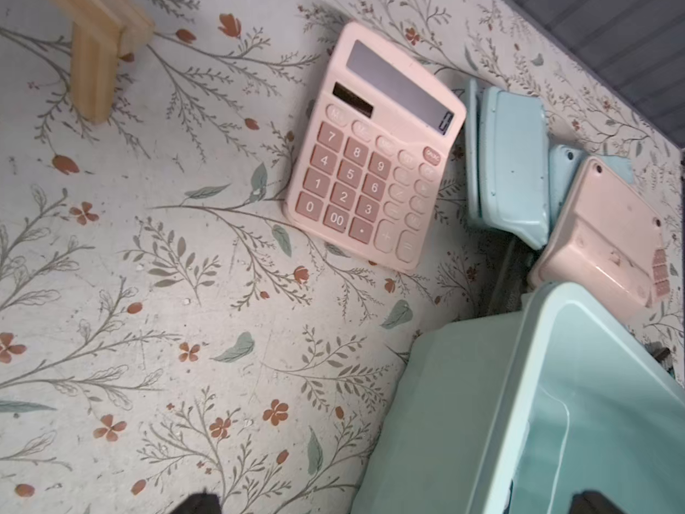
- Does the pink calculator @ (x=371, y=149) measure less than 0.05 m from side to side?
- no
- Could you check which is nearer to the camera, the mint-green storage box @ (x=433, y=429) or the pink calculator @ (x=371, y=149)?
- the mint-green storage box
